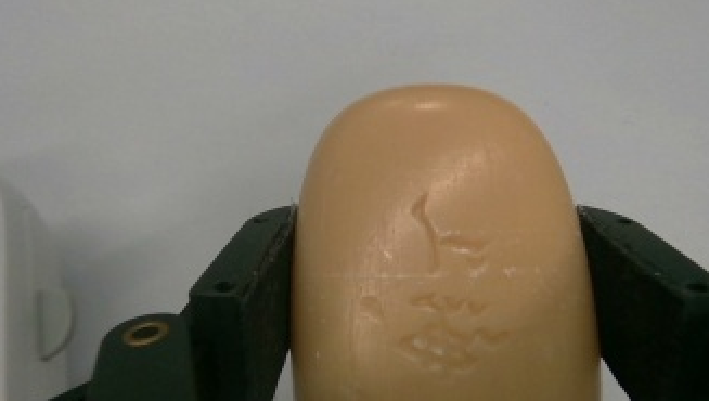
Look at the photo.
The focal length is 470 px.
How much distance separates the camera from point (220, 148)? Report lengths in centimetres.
21.6 centimetres
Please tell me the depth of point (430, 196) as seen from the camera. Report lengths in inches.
3.3 inches
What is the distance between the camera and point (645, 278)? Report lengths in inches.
2.8 inches
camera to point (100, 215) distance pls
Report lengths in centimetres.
20.0 centimetres
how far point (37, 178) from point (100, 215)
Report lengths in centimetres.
3.5 centimetres
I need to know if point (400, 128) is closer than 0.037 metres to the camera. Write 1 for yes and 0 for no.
0
